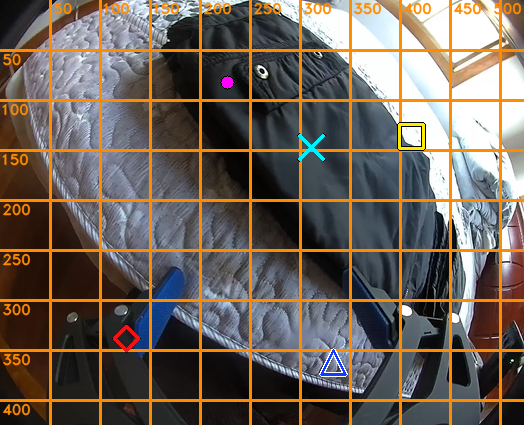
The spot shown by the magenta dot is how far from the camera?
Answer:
approximately 11.2 cm
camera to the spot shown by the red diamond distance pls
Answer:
approximately 4.6 cm
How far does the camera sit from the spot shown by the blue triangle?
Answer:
approximately 16.7 cm
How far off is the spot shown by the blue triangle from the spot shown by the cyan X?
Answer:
approximately 21.5 cm
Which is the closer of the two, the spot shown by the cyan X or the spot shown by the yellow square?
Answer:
the spot shown by the cyan X
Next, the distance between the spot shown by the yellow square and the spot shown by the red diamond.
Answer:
approximately 64.5 cm
